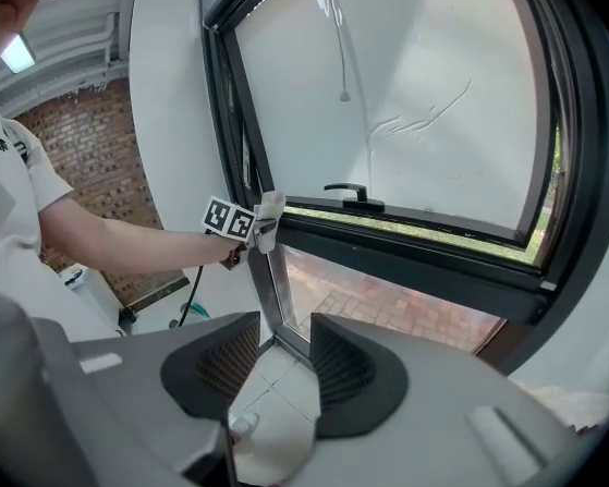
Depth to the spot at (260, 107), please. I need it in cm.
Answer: About 44.3 centimeters.
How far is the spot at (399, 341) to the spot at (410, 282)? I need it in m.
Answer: About 0.268 meters.
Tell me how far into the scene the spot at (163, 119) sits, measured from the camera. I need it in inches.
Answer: About 12.8 inches.
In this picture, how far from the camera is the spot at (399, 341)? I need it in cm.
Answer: About 7.0 centimeters.
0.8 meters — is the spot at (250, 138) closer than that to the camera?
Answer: Yes.
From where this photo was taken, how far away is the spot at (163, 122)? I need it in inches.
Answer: About 13.0 inches.
